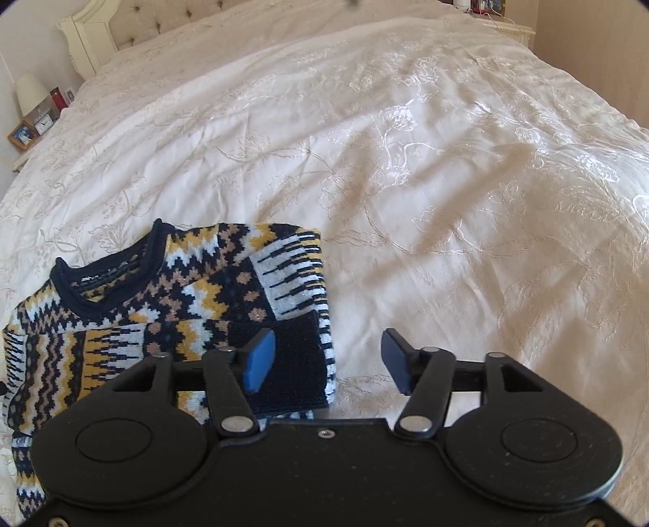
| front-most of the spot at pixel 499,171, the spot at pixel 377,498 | The spot at pixel 377,498 |
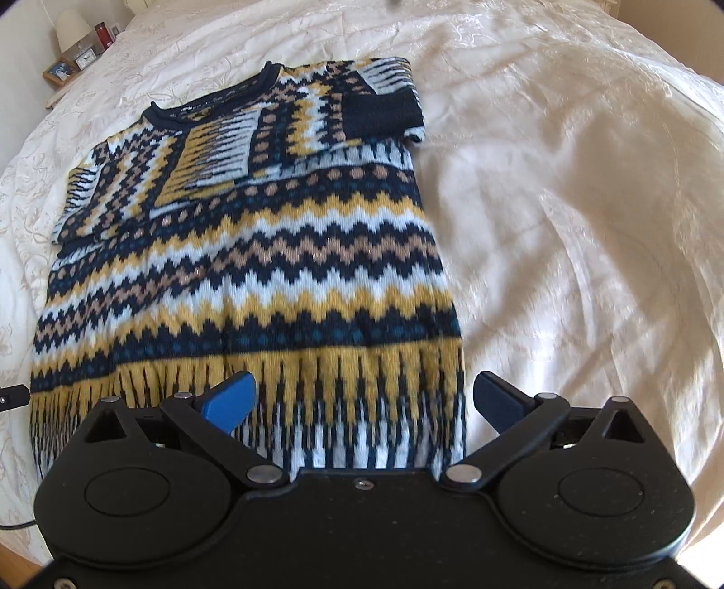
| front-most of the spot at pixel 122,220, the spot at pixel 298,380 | The spot at pixel 298,380 |
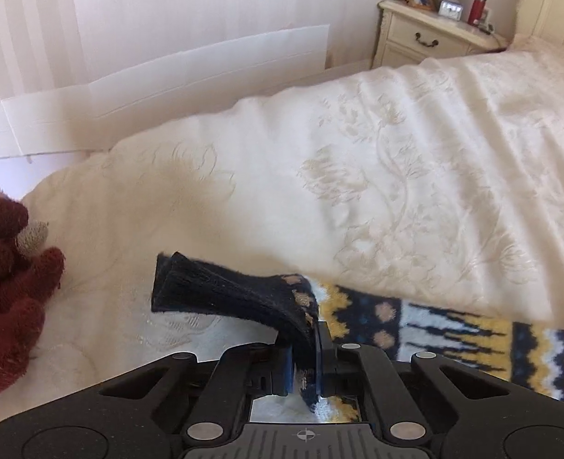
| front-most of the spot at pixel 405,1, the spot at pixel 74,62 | The spot at pixel 74,62 |
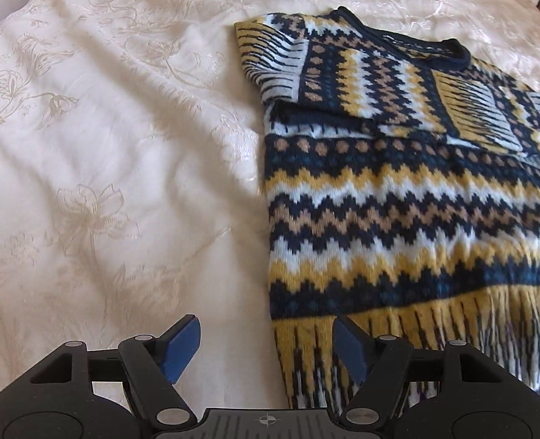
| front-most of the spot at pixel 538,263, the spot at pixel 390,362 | The spot at pixel 390,362 |
